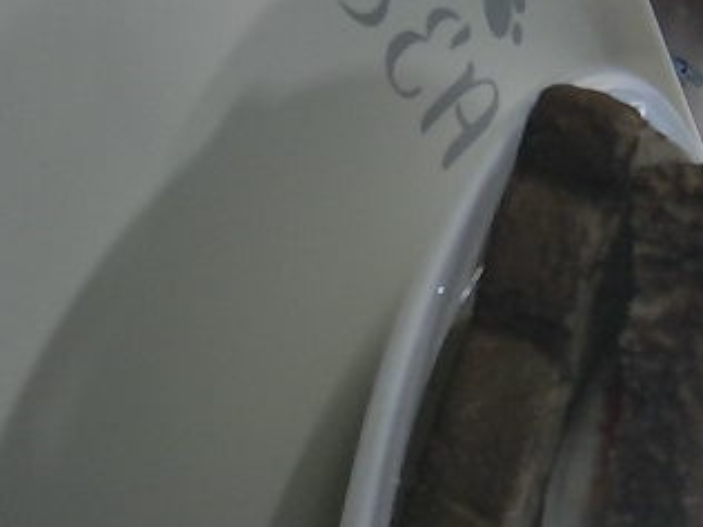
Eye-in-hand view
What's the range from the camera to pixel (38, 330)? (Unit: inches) 5.5 inches
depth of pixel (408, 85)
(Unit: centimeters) 20.7 centimeters
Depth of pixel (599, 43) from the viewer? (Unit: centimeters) 27.3 centimeters
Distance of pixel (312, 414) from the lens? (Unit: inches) 7.4 inches
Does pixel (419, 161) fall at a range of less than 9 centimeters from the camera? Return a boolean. False
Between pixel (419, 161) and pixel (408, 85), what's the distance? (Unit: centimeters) 1.6 centimeters
